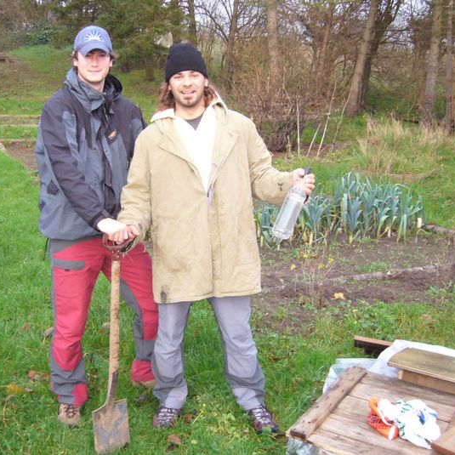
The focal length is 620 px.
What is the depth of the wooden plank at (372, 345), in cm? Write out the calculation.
Endpoints: (353, 338), (390, 345)
Physical span ~ 23.5 cm
Apparent span = sqrt((390 - 353)**2 + (345 - 338)**2) = 38 px
Depth = focal length * physical span / apparent span = 620 * 23.5 / 38 = 383.4 cm
